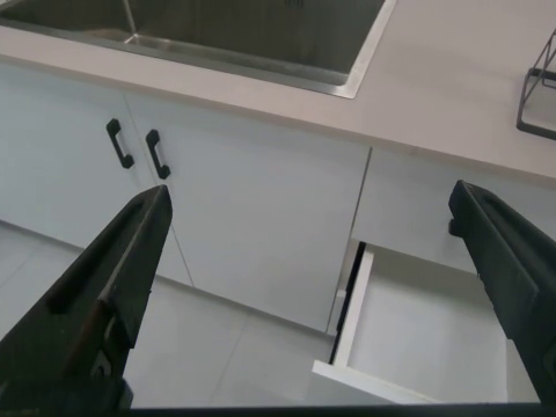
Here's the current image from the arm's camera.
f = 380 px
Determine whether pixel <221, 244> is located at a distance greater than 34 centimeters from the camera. Yep.
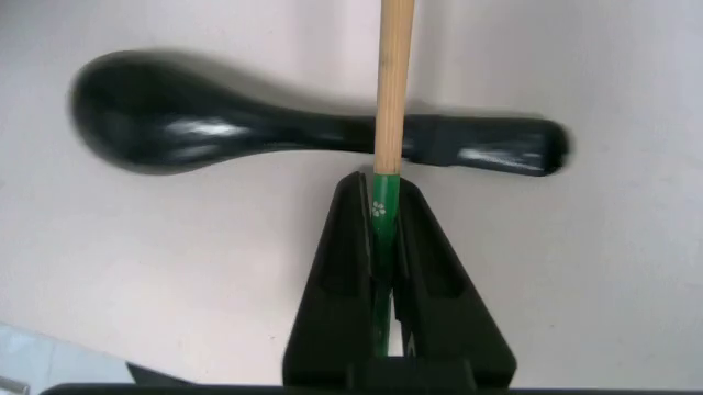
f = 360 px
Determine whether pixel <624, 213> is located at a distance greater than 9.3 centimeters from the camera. Yep.
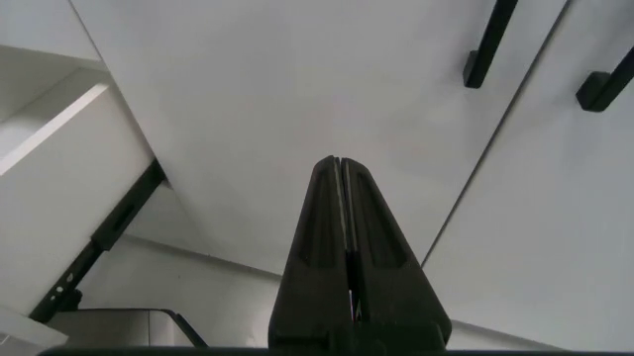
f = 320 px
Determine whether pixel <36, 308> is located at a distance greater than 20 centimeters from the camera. Yep.
